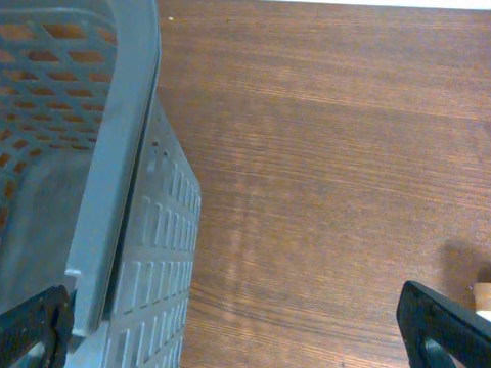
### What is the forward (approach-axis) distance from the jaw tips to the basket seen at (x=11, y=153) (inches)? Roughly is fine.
11in

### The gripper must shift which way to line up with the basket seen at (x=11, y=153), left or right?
left

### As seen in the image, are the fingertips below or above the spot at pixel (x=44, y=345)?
above

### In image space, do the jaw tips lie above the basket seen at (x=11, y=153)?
no

